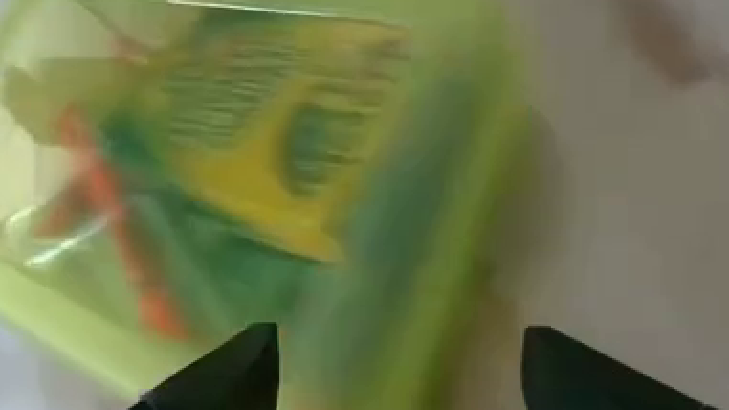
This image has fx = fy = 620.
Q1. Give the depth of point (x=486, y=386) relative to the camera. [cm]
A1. 17 cm.

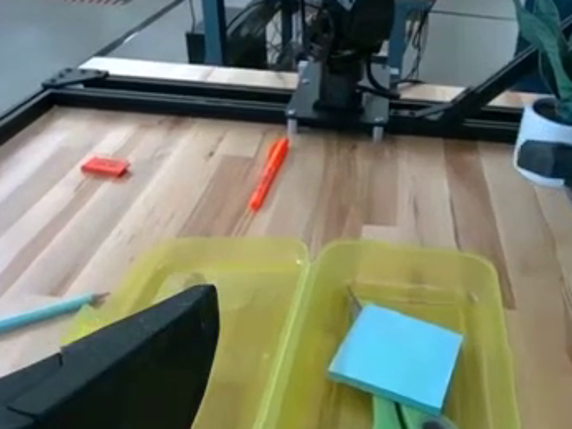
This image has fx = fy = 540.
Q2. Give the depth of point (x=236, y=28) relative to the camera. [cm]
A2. 196 cm.

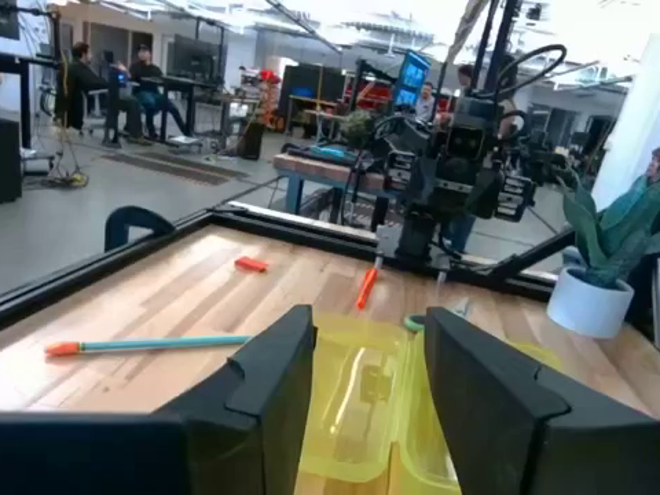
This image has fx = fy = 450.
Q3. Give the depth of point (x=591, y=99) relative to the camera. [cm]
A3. 387 cm.

